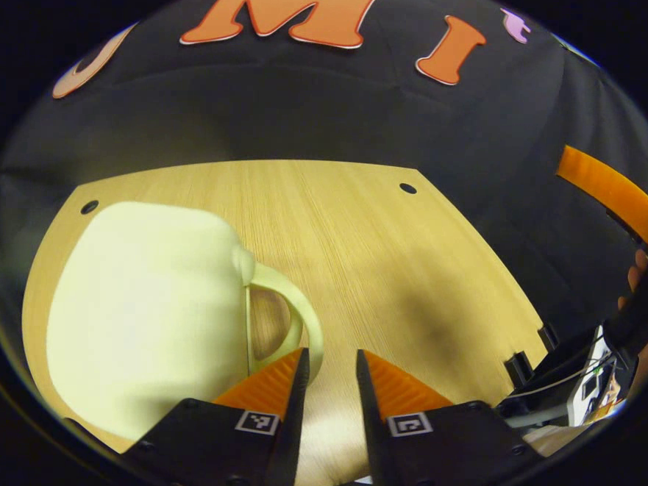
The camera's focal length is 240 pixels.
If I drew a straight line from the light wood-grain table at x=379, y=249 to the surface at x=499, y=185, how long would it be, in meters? 0.473 meters
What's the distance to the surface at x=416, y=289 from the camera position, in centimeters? 39.8 centimeters
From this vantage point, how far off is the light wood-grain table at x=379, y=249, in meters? 0.446 meters
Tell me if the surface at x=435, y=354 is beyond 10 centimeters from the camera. yes
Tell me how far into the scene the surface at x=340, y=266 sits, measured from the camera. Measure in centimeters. 40.4 centimeters
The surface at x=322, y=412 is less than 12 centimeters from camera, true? no
